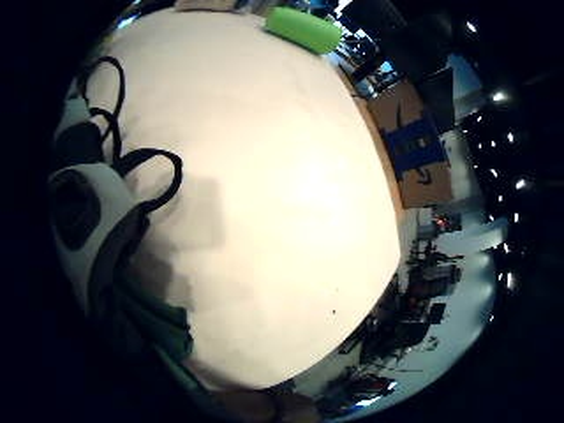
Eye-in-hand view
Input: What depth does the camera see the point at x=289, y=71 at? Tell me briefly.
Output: Close to 12.7 centimetres.
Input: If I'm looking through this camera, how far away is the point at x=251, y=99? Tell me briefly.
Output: 9.4 centimetres or so.
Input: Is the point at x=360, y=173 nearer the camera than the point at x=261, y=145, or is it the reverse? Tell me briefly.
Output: Closer: the point at x=261, y=145
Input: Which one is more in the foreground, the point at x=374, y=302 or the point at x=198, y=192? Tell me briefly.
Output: Closer: the point at x=198, y=192
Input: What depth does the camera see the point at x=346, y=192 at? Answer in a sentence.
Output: The camera is 13.5 centimetres from the point at x=346, y=192.
